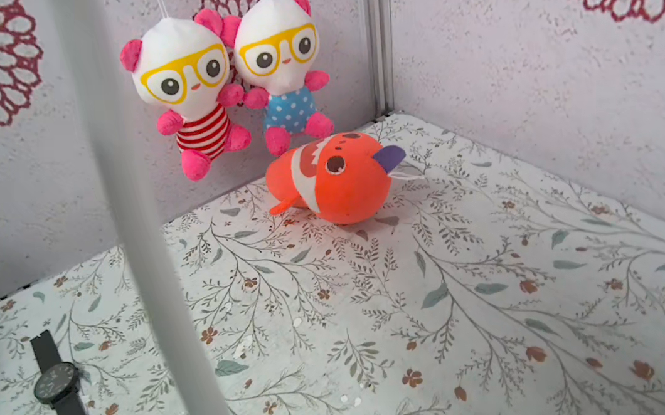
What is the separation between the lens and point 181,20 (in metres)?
0.540

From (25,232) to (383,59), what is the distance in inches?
24.83

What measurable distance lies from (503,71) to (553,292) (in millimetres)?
311

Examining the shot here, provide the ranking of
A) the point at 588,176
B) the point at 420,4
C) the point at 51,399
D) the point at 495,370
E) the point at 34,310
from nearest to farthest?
the point at 495,370
the point at 51,399
the point at 34,310
the point at 588,176
the point at 420,4

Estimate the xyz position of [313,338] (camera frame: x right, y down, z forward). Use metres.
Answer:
(-0.020, 0.120, 0.404)

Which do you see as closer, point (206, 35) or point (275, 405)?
point (275, 405)

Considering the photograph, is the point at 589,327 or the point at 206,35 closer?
the point at 589,327

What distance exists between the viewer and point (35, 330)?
0.465 metres

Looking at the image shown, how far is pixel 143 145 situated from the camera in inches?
23.90

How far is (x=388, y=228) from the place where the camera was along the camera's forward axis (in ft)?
1.701

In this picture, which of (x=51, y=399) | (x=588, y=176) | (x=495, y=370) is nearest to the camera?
(x=495, y=370)

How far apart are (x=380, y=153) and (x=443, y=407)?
0.258 meters

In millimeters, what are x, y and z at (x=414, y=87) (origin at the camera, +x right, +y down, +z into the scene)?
(139, -192, 748)

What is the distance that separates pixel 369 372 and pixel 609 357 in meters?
0.195

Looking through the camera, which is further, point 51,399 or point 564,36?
point 564,36

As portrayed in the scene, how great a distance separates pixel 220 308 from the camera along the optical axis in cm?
45.1

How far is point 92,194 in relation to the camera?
0.606 metres

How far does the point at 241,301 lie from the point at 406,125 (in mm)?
416

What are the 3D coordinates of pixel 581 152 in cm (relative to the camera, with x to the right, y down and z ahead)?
(30.9, -6.2, 54.7)

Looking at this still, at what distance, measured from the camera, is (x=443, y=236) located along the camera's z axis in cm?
49.3

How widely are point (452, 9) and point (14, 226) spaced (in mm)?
684

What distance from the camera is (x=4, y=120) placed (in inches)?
20.29

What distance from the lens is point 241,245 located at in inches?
20.97
